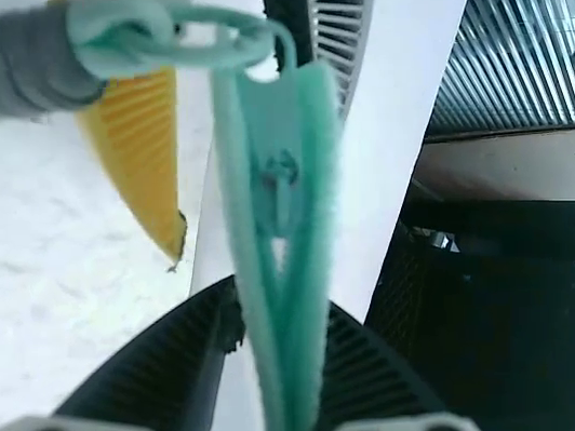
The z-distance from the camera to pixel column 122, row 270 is thirteen inches.
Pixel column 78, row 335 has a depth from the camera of thirteen inches.
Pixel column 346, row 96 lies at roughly six inches from the camera.
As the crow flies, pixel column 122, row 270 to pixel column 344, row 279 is ten inches.
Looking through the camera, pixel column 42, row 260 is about twelve inches away.
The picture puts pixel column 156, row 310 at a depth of fourteen inches.
